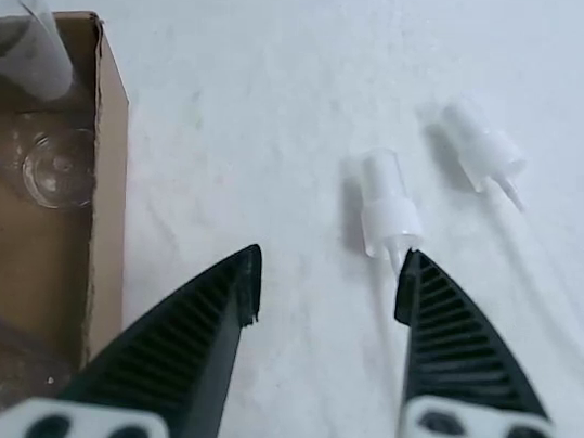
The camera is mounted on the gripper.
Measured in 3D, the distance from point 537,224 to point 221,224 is 13.4 centimeters.
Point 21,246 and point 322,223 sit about 11.9 centimeters from each other.
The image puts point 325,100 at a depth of 23.4 centimeters.
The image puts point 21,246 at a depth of 19.2 centimeters.
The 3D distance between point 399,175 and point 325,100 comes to 6.0 centimeters.
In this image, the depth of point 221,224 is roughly 20.1 centimeters.
